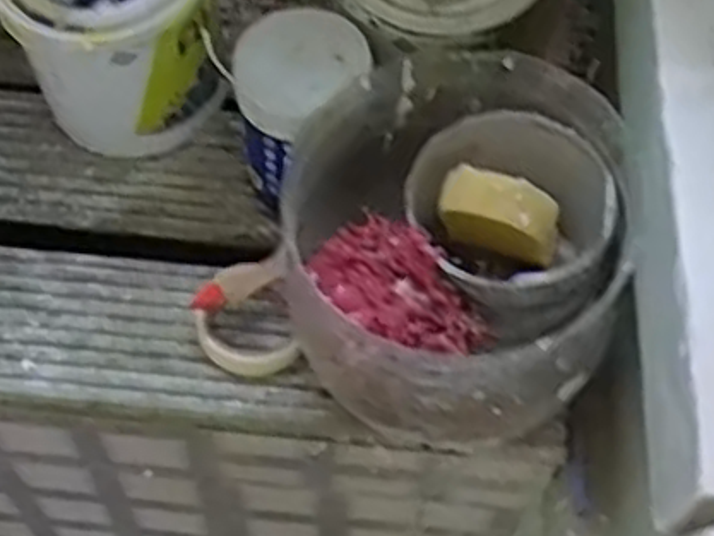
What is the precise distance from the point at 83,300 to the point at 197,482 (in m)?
0.22

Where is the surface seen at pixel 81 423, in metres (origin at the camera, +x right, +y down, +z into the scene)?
(-0.231, 0.131, 0.874)

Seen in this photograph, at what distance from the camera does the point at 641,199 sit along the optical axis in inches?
27.14

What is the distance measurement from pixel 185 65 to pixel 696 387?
0.50 metres

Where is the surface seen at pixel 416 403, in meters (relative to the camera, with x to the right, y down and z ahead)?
(0.040, 0.092, 0.721)

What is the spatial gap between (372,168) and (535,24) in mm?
255

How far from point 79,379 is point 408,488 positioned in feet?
1.02

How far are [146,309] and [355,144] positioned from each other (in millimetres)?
237

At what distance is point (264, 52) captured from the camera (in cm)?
82.0

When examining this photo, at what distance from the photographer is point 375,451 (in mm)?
873

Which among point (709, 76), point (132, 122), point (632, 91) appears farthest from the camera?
point (132, 122)

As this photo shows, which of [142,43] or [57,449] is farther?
[57,449]

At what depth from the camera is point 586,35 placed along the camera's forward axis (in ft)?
3.37

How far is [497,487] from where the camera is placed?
920 mm

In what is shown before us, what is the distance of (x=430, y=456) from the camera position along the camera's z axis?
0.87 metres

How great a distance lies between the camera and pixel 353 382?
2.436ft

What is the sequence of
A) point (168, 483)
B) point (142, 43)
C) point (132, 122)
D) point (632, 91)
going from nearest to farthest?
point (632, 91) → point (142, 43) → point (132, 122) → point (168, 483)

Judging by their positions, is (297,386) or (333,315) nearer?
(333,315)

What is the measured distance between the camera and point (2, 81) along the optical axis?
39.76 inches

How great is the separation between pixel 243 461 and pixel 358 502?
0.506 ft

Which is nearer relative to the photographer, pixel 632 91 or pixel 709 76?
pixel 709 76

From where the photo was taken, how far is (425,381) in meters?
0.69

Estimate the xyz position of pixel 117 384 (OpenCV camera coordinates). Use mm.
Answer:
(-197, 96, 860)
